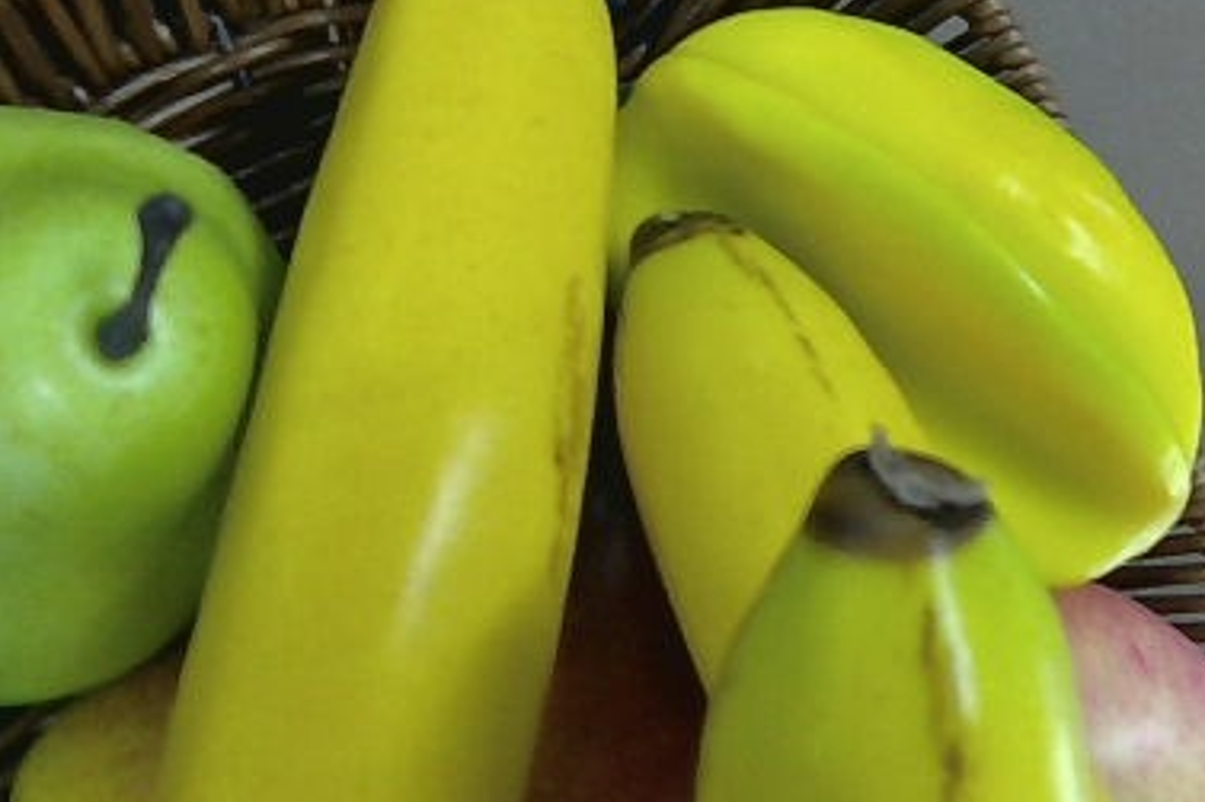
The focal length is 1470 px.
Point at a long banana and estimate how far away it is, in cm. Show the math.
Location: (375, 631)
Opposite edges: (244, 446), (574, 524)
Apparent size = √((574 − 244)² + (524 − 446)²) = 339 px
Actual size ≈ 3.7 cm
Depth = focal length × actual size ÷ apparent size = 1470 × 3.7 ÷ 339 = 16.0 cm
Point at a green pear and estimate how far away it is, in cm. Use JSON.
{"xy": [7, 327], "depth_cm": 15.5}
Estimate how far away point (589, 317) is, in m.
0.179
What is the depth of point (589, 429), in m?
0.176
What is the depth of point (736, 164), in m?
0.201
